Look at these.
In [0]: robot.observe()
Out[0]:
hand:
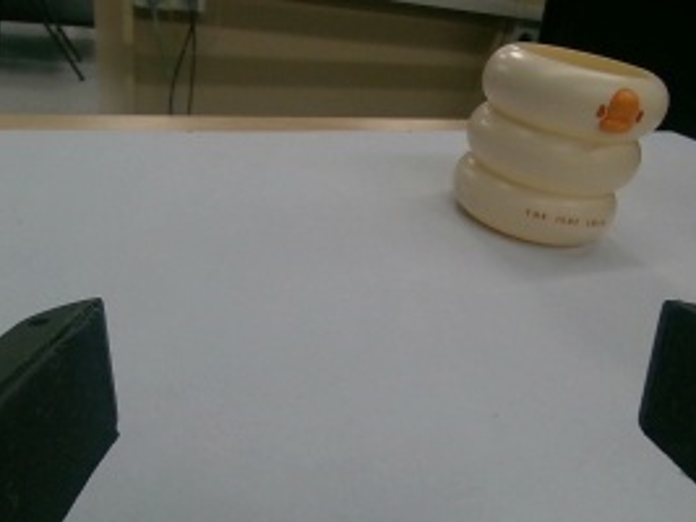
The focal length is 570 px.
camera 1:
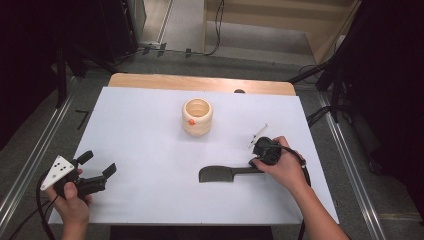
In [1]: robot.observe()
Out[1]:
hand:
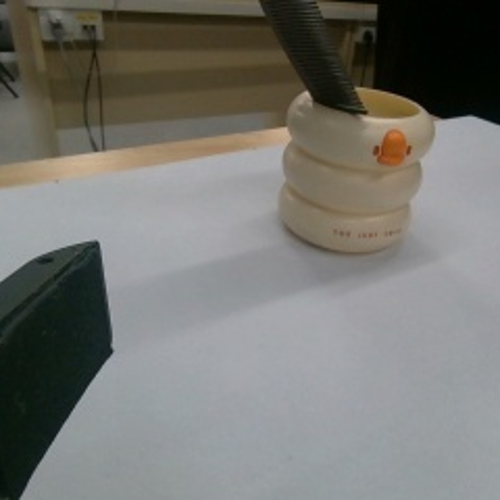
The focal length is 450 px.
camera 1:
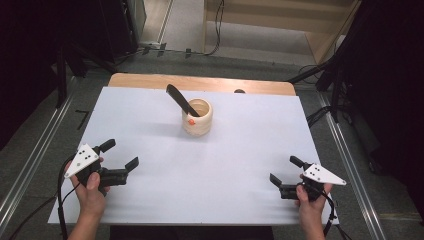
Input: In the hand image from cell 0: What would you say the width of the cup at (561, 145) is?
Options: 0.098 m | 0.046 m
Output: 0.098 m
